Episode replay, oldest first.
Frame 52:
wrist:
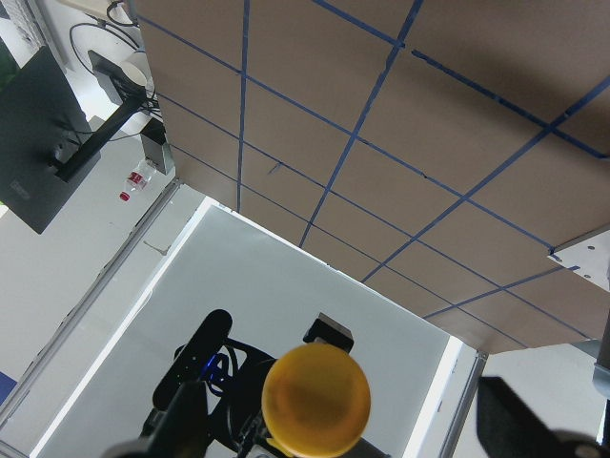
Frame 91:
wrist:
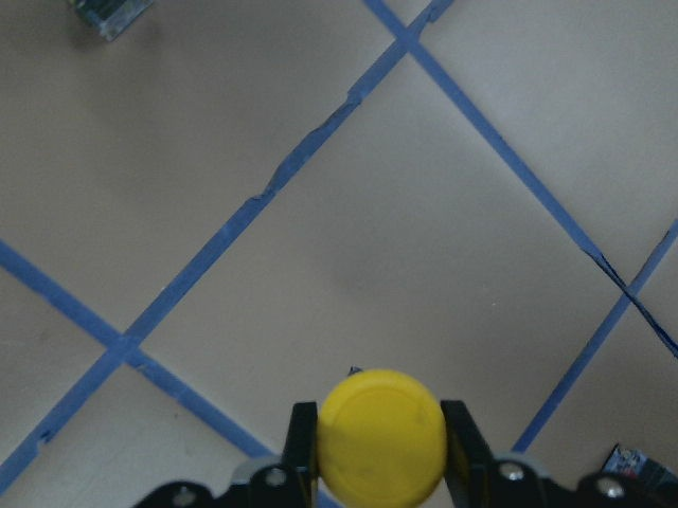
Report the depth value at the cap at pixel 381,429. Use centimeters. around 14 centimetres
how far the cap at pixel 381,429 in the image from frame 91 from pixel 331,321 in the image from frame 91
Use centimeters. around 15 centimetres
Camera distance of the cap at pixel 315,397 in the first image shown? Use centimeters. around 18 centimetres
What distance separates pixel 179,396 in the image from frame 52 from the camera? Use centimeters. around 13 centimetres
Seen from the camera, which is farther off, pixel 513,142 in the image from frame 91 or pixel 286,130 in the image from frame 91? pixel 513,142 in the image from frame 91
